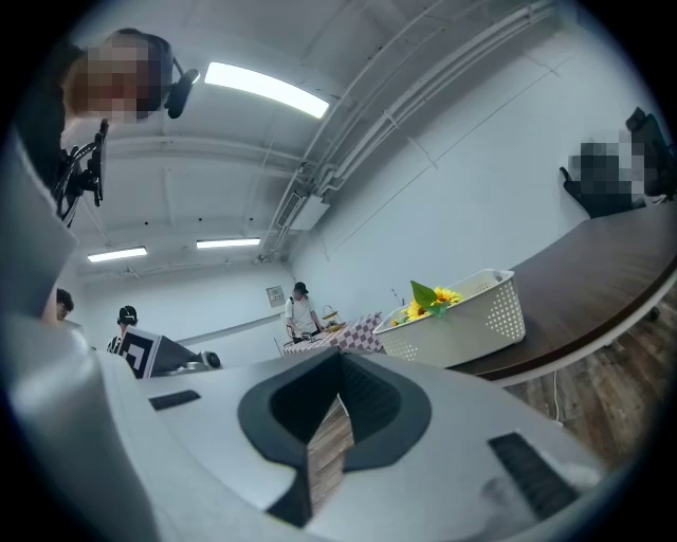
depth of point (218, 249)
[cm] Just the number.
323.4

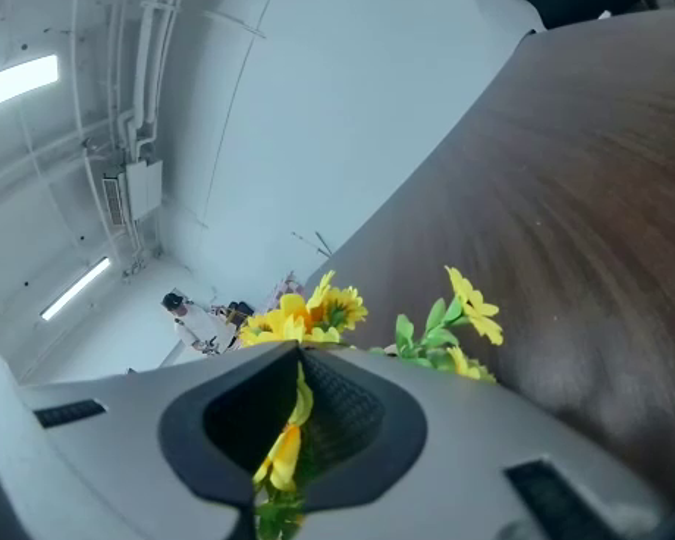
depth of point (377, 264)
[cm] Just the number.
51.5

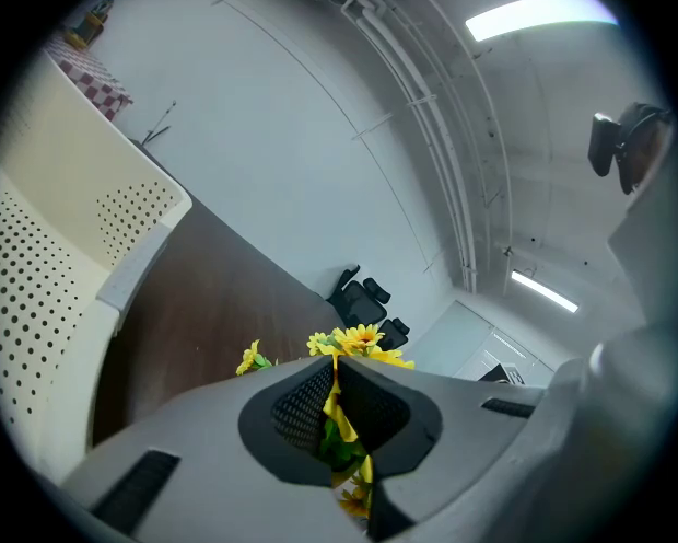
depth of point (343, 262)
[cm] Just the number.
208.3

